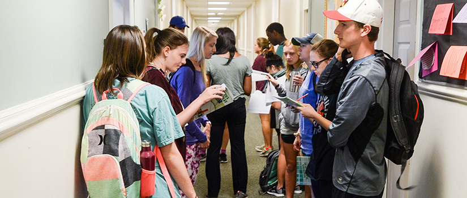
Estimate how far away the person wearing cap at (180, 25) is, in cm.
379.7
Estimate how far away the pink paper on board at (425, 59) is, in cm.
187.4
